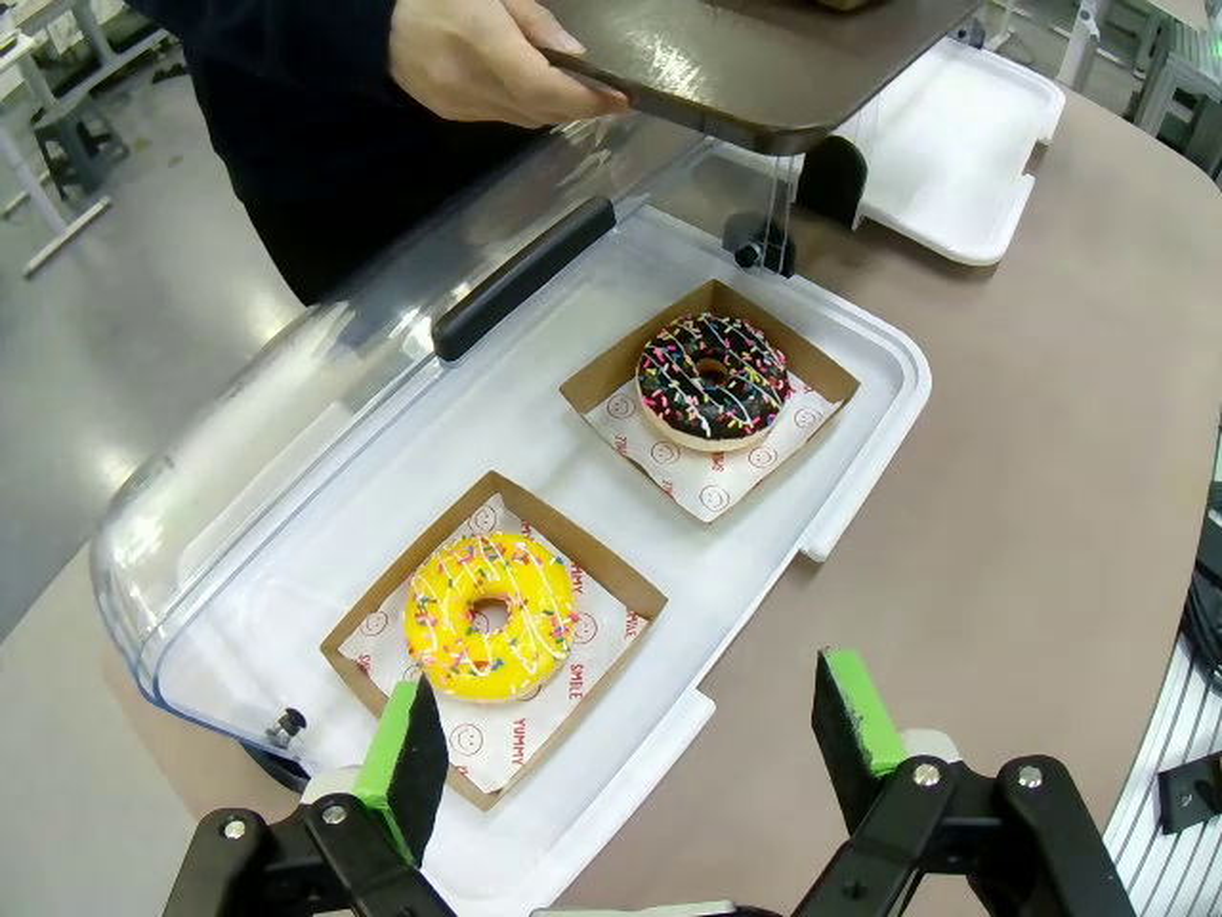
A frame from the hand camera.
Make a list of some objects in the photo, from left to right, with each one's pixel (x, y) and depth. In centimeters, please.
- gray stool: [77, 144]; 225.4 cm
- clear plastic cover: [159, 547]; 22.2 cm
- yellow frosted donut: [457, 660]; 33.9 cm
- white plastic tray: [501, 407]; 45.8 cm
- brown cardboard tray: [596, 560]; 37.7 cm
- chocolate sprinkle donut: [709, 377]; 41.9 cm
- white plastic tray: [949, 144]; 59.4 cm

